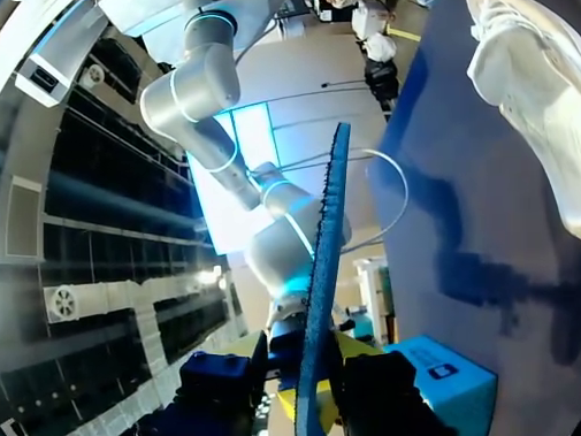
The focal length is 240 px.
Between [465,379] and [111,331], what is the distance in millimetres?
4451

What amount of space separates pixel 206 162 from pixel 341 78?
2288 mm

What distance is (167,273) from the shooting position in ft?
14.840

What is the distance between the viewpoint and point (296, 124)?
2252 millimetres

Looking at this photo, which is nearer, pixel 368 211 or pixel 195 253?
pixel 368 211

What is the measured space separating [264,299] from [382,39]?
2.752 meters

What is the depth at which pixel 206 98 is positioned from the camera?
1.190ft

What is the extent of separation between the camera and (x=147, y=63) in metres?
4.244

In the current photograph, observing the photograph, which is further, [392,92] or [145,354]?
[145,354]

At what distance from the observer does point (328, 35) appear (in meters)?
2.210

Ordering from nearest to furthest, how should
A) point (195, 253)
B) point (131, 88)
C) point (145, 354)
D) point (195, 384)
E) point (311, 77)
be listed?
point (195, 384)
point (311, 77)
point (145, 354)
point (131, 88)
point (195, 253)

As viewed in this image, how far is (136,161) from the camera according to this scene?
4.174 m

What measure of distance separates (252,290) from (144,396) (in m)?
3.319

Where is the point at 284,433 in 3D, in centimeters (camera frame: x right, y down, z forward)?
(-8.1, 218.3, 176.4)

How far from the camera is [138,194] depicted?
4141 millimetres

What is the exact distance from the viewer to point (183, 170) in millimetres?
5534

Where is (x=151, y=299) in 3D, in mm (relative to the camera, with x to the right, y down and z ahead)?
(-2692, 1503, 3932)

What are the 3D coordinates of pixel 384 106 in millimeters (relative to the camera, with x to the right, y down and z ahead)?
(937, -1151, 2156)

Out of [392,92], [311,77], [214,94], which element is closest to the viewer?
[214,94]

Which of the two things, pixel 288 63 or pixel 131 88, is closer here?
pixel 288 63

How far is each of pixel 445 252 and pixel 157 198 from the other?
5.240 m

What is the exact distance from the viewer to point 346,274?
2.192 m

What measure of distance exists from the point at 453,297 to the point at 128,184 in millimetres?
5014
